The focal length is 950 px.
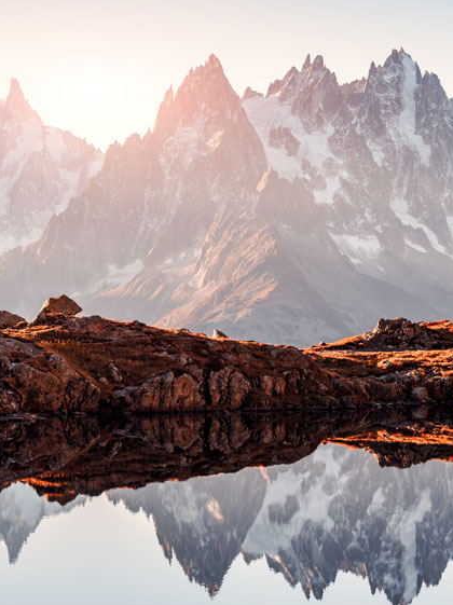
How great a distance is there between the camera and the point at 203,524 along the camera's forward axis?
42.0 m

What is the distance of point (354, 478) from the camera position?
57759 millimetres

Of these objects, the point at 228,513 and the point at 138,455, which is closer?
the point at 228,513

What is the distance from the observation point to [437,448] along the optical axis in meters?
74.6

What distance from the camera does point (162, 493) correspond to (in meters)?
50.2

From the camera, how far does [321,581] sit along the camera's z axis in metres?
33.0

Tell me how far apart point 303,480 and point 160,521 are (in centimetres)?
1602

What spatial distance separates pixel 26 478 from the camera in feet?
171

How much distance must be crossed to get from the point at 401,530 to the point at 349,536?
3179 millimetres

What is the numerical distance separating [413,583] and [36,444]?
41.1 metres

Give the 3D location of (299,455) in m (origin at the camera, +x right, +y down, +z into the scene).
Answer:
(5.10, 10.75, 66.97)

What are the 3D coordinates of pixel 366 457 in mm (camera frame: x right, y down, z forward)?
(9913, 11033, 67914)

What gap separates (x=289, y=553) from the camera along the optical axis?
37.1 meters

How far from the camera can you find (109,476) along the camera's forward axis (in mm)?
55397

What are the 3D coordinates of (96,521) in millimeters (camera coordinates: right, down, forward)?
(-5858, 9871, 42764)

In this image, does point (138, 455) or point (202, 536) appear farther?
point (138, 455)

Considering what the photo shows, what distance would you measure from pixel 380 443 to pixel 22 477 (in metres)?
34.2

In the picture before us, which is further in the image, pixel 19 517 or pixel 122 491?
pixel 122 491

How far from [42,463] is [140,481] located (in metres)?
7.90

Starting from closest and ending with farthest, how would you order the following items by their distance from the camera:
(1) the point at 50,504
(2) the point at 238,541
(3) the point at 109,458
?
(2) the point at 238,541, (1) the point at 50,504, (3) the point at 109,458

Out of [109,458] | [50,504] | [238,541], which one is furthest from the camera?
[109,458]

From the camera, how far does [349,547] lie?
1509 inches

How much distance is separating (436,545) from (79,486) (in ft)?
66.5
